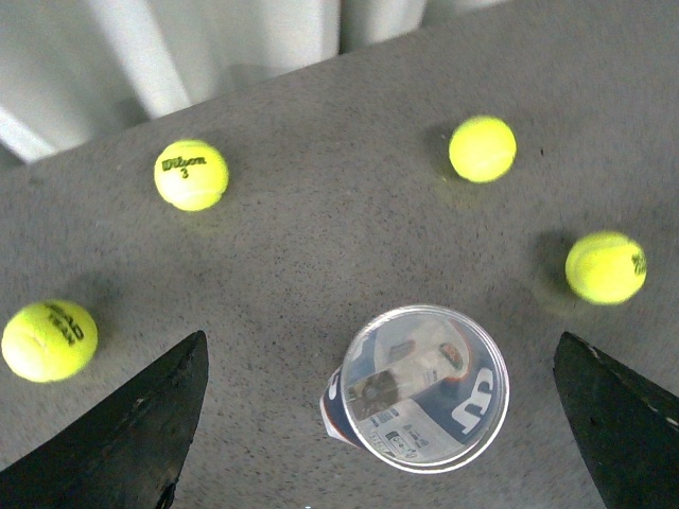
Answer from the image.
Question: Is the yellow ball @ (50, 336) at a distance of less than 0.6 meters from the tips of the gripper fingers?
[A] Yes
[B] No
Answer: [A]

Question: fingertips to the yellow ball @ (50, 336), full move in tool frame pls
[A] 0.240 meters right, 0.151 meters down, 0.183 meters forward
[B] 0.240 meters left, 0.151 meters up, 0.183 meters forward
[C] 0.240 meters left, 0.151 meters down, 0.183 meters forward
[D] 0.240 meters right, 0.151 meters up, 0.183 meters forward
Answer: [C]

